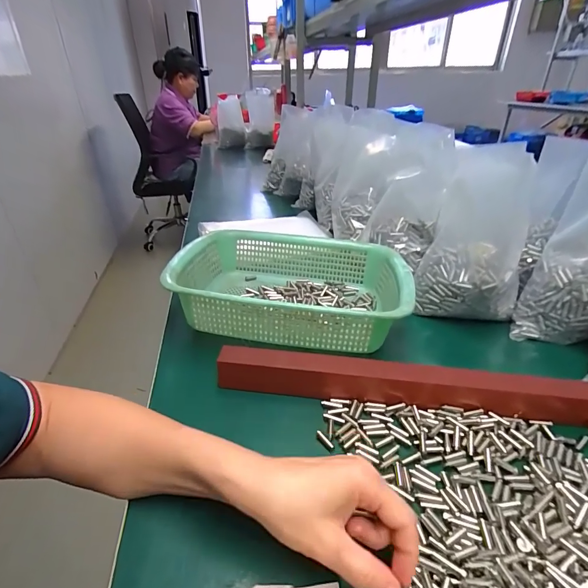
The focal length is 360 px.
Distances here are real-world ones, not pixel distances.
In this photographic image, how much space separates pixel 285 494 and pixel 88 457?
163 millimetres

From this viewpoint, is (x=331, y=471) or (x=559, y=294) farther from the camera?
(x=559, y=294)

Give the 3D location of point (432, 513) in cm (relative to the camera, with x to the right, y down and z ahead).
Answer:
(10.5, 16.6, 27.5)

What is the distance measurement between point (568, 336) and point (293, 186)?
69.9cm

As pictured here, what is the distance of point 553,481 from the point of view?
0.959 feet

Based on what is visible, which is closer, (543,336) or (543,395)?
(543,395)

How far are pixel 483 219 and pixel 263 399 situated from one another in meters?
0.39

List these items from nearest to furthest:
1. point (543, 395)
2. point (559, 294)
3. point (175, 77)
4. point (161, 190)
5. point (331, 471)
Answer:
1. point (331, 471)
2. point (543, 395)
3. point (559, 294)
4. point (175, 77)
5. point (161, 190)

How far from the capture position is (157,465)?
26.0 centimetres

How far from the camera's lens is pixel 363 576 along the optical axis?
21.3 cm

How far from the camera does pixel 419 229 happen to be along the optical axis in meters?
0.55

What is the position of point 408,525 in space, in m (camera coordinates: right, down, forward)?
(0.070, 0.143, 0.224)

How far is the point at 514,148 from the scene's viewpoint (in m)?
0.46

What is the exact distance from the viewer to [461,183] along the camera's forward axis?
48.7 centimetres

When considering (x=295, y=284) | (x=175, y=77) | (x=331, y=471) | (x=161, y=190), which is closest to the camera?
(x=331, y=471)

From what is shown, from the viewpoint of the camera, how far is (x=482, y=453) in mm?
321

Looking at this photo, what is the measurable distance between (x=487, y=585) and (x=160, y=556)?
0.21m

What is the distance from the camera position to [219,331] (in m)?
0.43

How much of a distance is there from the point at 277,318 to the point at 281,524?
0.22 meters

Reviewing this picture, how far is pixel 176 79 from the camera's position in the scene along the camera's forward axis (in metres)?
2.02

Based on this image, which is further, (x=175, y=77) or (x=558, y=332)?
(x=175, y=77)

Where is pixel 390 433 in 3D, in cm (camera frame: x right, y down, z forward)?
(9.0, 13.0, 33.8)

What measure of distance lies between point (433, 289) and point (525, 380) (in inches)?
6.71
